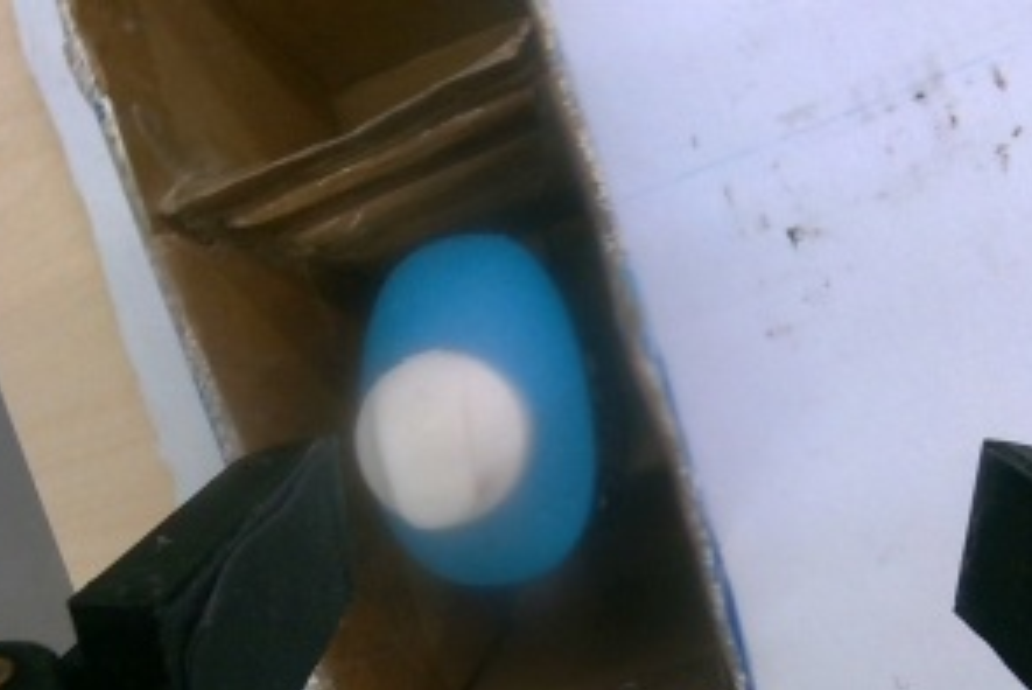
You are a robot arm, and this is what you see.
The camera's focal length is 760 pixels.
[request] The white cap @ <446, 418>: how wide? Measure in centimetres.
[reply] 3.1cm or so.
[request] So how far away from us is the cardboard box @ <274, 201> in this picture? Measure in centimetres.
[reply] Close to 20.7cm.
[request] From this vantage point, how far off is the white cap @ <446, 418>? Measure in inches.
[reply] Somewhere near 5.4in.
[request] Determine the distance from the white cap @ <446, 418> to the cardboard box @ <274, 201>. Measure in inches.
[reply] Close to 4.3in.
